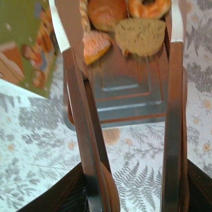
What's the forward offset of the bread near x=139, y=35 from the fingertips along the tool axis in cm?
About 33.8 centimeters along the axis.
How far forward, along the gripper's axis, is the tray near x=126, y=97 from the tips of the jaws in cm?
I'd say 27.4 centimeters.
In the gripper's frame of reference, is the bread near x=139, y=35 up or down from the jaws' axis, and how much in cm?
Estimate: 4.3 centimeters up.
